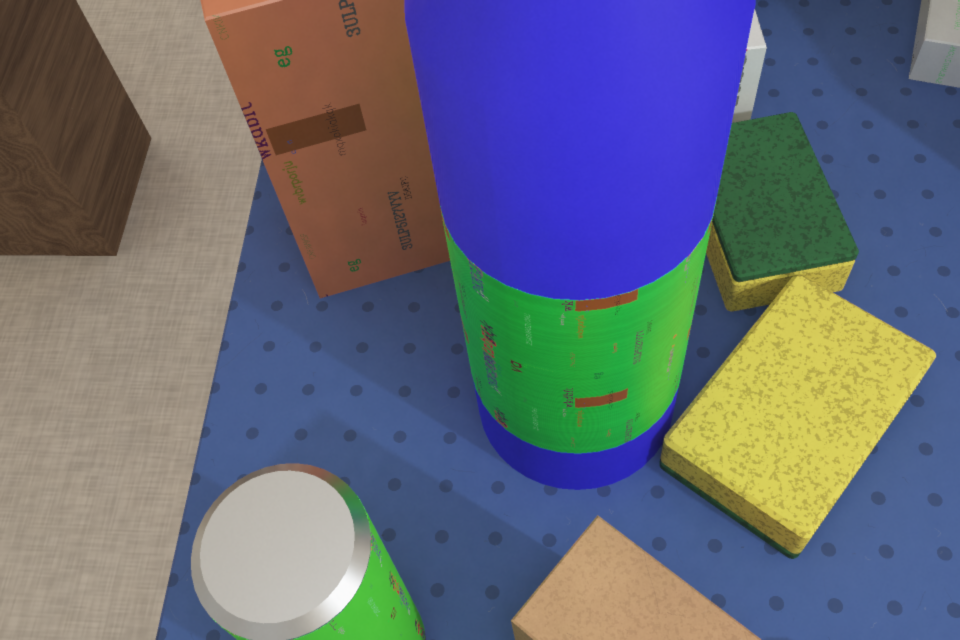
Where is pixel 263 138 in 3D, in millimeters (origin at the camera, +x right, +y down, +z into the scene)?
(-85, -71, 388)

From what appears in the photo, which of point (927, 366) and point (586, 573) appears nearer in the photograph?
point (586, 573)

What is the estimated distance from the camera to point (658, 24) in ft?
0.72

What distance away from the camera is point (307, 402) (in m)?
0.46

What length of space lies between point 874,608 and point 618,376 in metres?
0.15

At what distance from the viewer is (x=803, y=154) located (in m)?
0.47

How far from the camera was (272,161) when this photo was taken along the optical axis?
1.311 feet

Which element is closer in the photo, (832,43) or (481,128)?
(481,128)

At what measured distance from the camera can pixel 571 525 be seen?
419mm

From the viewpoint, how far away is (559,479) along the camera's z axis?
0.42 metres

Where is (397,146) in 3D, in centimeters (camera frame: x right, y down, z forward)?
(-3.4, -7.2, 41.3)

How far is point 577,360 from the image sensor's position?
32.6 cm

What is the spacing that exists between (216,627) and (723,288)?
26.9 centimetres

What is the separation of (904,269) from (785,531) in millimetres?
158

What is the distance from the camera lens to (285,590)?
27.8 centimetres

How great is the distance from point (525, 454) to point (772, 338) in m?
0.12

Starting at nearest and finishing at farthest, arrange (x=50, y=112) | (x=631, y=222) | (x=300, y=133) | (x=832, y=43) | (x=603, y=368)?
(x=631, y=222)
(x=603, y=368)
(x=300, y=133)
(x=832, y=43)
(x=50, y=112)

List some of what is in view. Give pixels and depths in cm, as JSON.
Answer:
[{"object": "sponge", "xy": [794, 413], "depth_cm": 40.6}]
